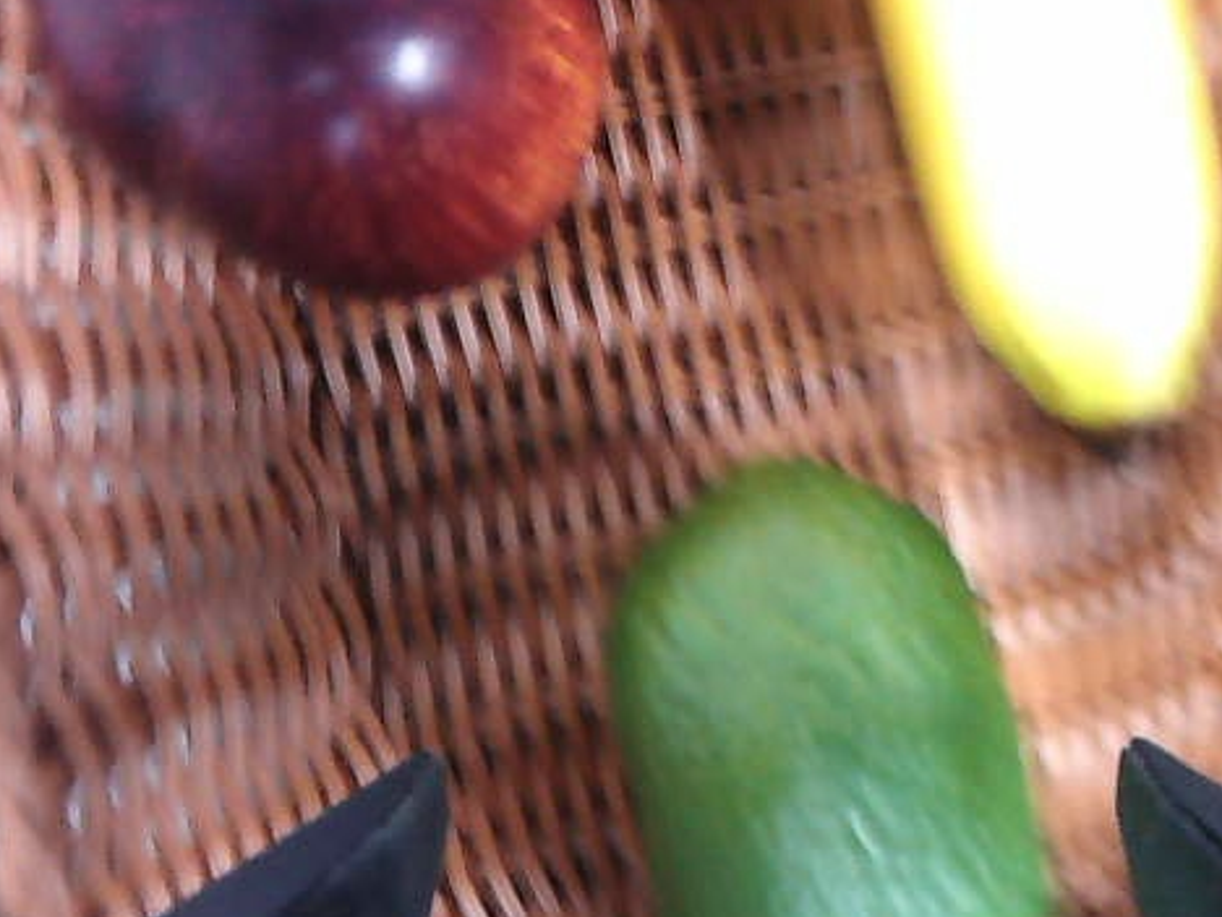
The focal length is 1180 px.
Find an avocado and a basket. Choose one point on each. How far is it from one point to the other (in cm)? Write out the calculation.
Avocado: at (815, 727), depth ≈ 13.5 cm
Basket: at (278, 539), depth ≈ 17.3 cm
Gap in the image plane ≈ 8.0 cm
Depth gap = 17.3 − 13.5 = 3.8 cm
Straight-line distance = √(gap in the image plane² + depth gap²) = √(8.0² + 3.8²) = 8.9 cm
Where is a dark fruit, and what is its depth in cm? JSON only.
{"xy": [345, 61], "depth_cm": 12.8}
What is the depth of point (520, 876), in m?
0.19
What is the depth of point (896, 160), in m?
0.19
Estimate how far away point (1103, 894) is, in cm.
19.2
